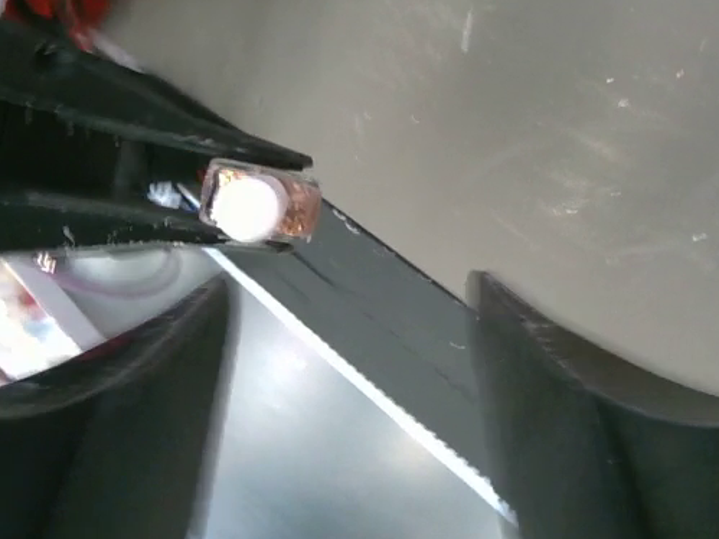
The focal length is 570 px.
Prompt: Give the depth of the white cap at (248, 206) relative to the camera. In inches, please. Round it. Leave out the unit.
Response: 6

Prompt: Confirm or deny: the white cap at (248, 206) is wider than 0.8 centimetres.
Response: Yes

